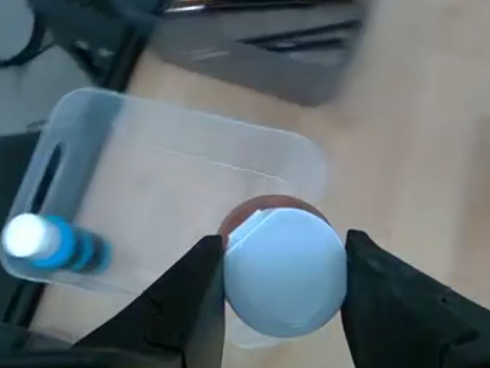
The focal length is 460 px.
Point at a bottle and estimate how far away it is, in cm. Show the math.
Pixel: (40, 240)
Edge pixels: (54, 268), (58, 217)
Span in pixels = √((58 − 54)² + (268 − 217)²) = 51 px
Actual span ≈ 3.2 cm
Distance from the camera = focal length × actual span / span in pixels = 460 × 3.2 / 51 = 28.9 cm
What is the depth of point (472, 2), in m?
0.413
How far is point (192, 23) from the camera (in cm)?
42.7
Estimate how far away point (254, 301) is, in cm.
9.6
